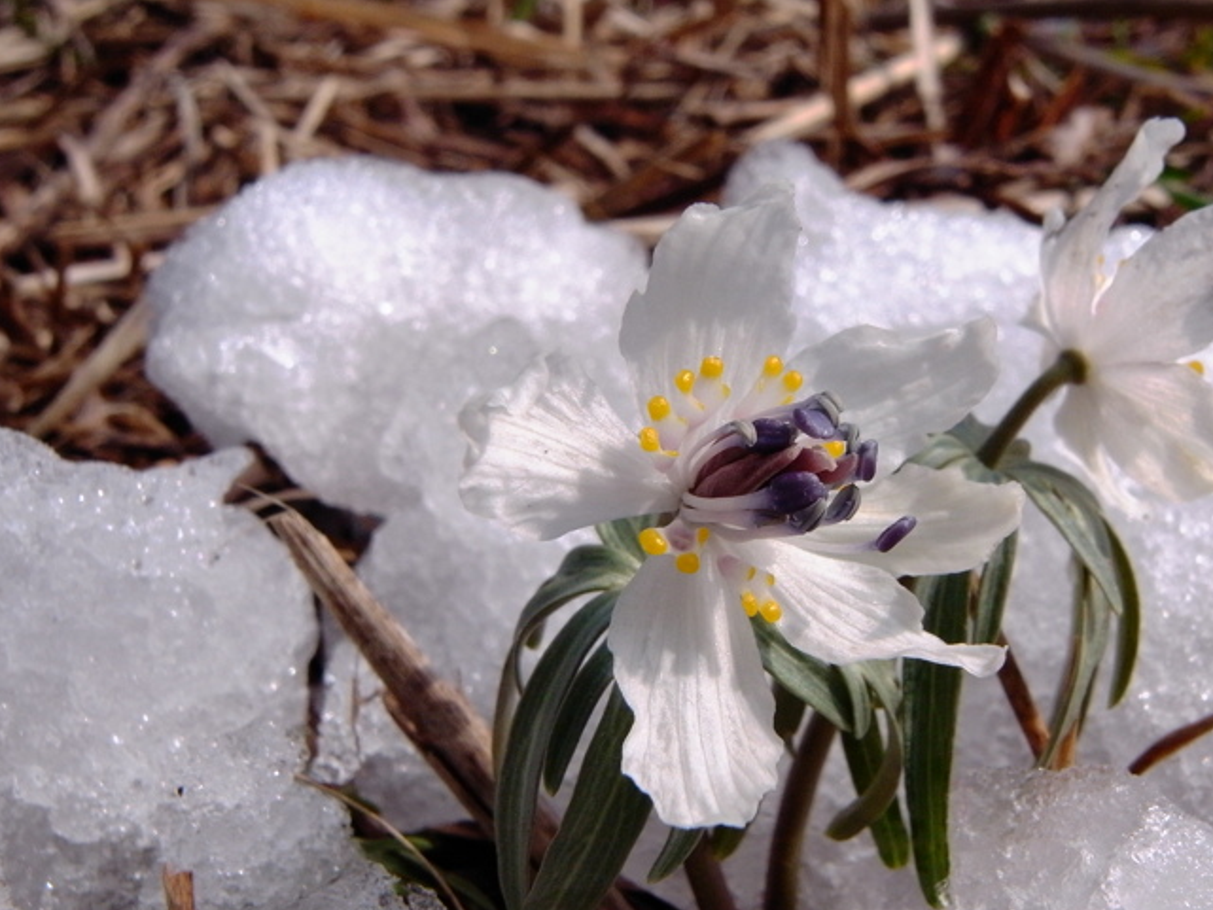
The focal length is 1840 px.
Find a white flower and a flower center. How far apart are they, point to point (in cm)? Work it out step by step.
White flower: at (744, 496), depth ≈ 5.8 cm
Flower center: at (755, 460), depth ≈ 5.8 cm
Offset across the image ≈ 0.1 cm
Depth offset = 5.8 - 5.8 = 0.0 cm
Total distance = √(offset across the image² + depth offset²) = √(0.1² + 0.0²) = 0.1 cm
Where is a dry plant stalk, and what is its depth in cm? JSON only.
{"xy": [449, 727], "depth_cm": 7.2}
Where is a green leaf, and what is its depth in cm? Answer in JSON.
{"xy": [935, 733], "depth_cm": 6.4}
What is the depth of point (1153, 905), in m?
0.064
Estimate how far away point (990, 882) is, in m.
0.067
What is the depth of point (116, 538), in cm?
7.5
